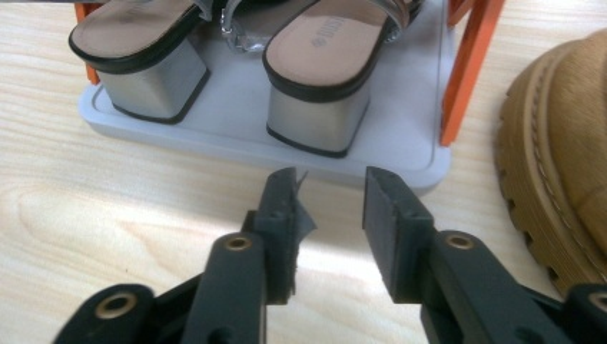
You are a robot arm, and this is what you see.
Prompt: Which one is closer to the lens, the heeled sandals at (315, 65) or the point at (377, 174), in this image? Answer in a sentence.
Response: Of the heeled sandals at (315, 65) and the point at (377, 174), the shallower in depth is the point at (377, 174).

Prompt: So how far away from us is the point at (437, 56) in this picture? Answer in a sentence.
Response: The distance from the camera to the point at (437, 56) is 21 cm.

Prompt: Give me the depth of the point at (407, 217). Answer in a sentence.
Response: The distance between the lens and the point at (407, 217) is 7 cm.

